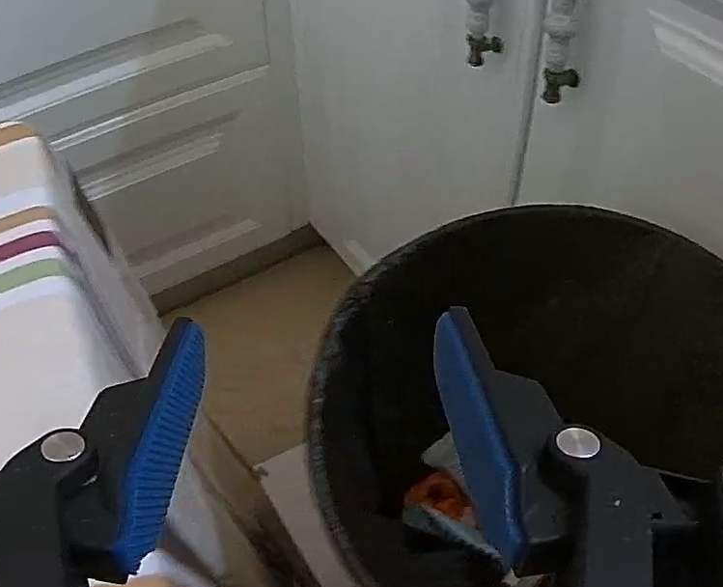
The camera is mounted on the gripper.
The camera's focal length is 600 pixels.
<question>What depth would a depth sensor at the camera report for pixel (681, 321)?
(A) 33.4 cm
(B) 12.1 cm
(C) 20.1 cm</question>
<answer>(A) 33.4 cm</answer>
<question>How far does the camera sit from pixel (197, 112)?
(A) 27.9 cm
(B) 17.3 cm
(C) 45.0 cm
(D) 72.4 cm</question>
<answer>(D) 72.4 cm</answer>
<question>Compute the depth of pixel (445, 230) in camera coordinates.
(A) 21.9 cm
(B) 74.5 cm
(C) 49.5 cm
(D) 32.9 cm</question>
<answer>(D) 32.9 cm</answer>
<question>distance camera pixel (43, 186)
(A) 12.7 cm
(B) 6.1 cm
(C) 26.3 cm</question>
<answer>(C) 26.3 cm</answer>
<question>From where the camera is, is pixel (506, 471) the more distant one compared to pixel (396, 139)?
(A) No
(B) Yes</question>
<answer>(A) No</answer>
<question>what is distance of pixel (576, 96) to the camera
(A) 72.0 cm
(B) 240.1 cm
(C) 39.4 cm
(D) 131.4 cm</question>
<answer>(C) 39.4 cm</answer>
